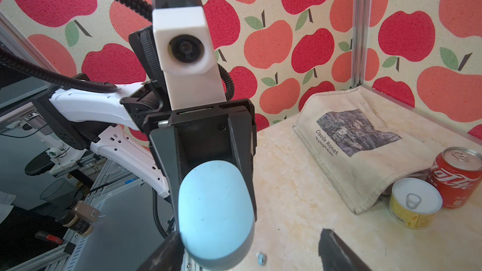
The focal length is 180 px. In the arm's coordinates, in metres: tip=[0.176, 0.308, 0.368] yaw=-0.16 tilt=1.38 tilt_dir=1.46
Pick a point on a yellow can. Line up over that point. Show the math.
Yellow can: pixel (416, 198)
Spot straight below the gripper: (251, 241)
Error right in the image ≈ 0.253 m
Error up in the image ≈ 0.169 m
Image right, in the arm's axes = (cos(yaw), sin(yaw)) = (cos(-0.16), sin(-0.16)) = (0.987, -0.159)
Image up, in the arm's axes = (-sin(yaw), cos(yaw)) = (0.159, 0.987)
Move = error right · image right + error up · image up = 0.253 · (0.987, -0.159) + 0.169 · (0.159, 0.987) = (0.277, 0.127) m
Target = tip + move = (0.176, 0.308) + (0.277, 0.127) = (0.453, 0.435) m
Distance to move = √(0.277² + 0.127²) = 0.305 m
Lined up before the move (within 0.02 m)? 0.305 ≥ 0.02, so no
